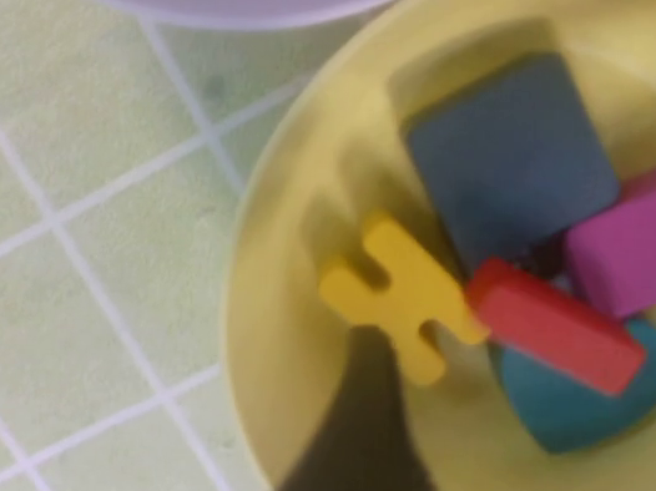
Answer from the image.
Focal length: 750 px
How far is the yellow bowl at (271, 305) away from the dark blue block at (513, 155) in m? 0.06 metres.
